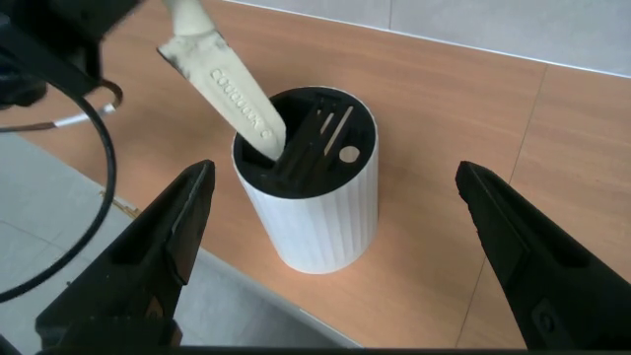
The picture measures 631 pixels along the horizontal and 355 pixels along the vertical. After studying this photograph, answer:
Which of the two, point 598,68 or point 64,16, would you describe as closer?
point 64,16

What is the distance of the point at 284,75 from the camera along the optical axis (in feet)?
2.39

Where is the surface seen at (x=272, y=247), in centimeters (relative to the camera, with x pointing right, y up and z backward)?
(-6.2, -10.6, -48.7)

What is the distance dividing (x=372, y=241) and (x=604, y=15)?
1.641 feet

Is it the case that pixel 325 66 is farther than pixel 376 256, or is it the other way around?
pixel 325 66

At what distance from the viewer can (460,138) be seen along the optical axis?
1.825 feet

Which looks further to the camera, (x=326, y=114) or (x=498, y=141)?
(x=498, y=141)

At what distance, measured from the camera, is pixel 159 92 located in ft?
2.51

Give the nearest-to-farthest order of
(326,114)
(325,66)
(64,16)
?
(64,16), (326,114), (325,66)

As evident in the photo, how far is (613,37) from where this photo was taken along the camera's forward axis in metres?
0.51

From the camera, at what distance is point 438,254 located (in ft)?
1.47

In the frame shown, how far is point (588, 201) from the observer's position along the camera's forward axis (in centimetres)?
46.2

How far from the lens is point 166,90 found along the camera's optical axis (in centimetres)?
76.7

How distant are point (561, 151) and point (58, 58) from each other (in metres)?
0.64

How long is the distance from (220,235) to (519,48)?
24.81 inches

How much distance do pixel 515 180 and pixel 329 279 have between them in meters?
0.32

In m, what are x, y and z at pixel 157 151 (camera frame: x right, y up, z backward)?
(-0.315, 0.051, -0.648)

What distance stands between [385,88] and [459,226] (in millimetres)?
322

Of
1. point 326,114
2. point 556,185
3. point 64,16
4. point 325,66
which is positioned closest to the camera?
point 64,16

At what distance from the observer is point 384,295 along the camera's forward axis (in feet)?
1.40

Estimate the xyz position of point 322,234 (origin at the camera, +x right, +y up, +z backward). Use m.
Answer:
(0.010, -0.063, -0.353)

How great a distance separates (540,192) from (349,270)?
0.31 meters

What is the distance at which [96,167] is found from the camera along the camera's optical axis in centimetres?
64.9
